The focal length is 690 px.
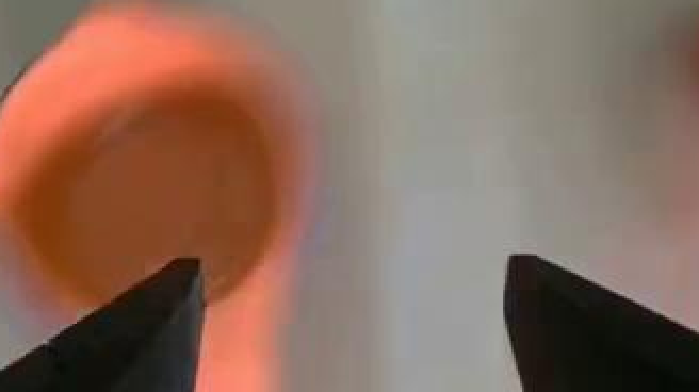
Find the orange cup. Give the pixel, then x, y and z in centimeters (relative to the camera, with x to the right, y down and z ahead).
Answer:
(143, 184), at (-6.7, -0.4, 21.8)

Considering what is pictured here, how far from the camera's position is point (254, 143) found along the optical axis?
22.6 centimetres

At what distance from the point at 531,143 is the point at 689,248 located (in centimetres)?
6.0

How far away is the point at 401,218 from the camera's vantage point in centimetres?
22.6

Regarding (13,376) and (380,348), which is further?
(380,348)

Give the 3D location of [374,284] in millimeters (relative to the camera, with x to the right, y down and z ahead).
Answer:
(7, 28, 221)

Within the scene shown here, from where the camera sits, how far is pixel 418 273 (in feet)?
0.73

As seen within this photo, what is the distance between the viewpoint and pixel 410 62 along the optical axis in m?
0.24

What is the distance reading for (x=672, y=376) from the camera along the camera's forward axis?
0.07m

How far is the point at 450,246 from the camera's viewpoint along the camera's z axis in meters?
0.23

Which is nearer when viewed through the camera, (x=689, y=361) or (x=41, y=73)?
(x=689, y=361)

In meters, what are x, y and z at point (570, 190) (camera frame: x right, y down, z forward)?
(0.072, -0.002, 0.236)

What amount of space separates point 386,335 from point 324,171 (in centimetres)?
5.5

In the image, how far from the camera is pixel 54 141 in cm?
21.6

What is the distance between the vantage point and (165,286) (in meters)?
0.09

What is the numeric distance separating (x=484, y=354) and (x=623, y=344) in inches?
5.78
